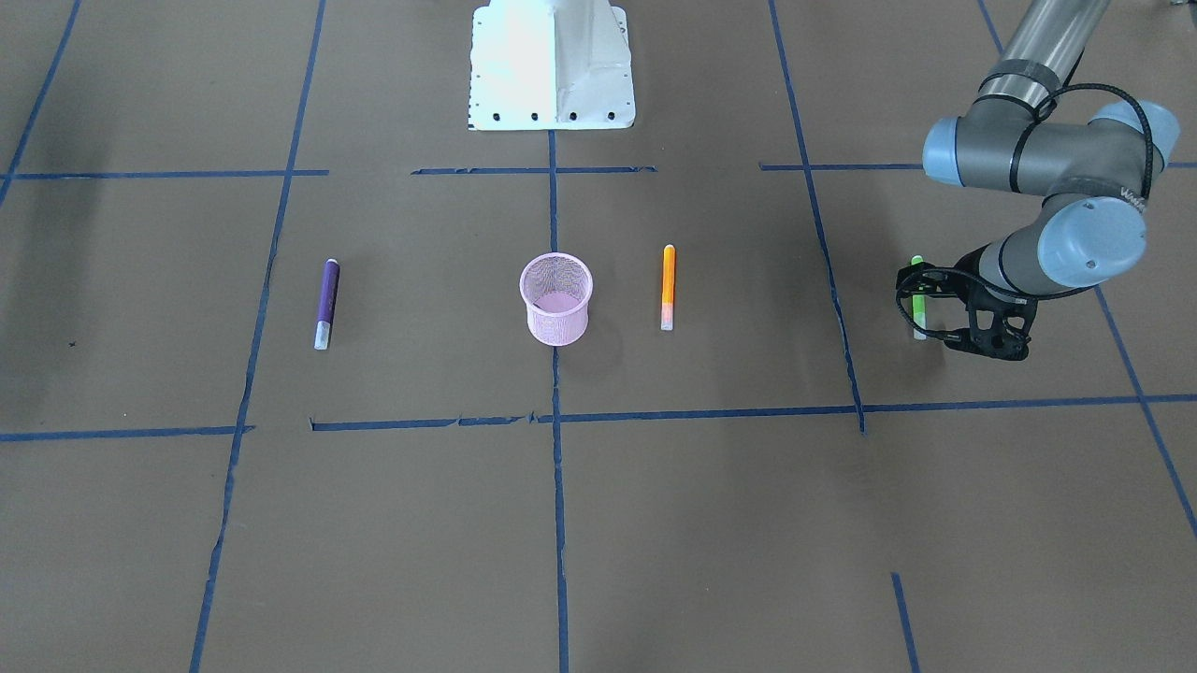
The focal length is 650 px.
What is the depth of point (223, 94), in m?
1.02
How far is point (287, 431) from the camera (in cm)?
81.4
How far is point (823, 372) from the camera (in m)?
0.88
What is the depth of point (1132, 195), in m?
0.60
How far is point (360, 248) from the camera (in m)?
0.93
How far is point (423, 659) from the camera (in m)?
0.72
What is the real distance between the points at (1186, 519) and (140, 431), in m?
1.32
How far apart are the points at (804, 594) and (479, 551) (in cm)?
38.8
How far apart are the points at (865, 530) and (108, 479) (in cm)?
92.3
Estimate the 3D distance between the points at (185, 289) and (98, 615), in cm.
41.1
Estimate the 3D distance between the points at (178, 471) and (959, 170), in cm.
98.4
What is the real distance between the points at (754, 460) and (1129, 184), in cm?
47.5
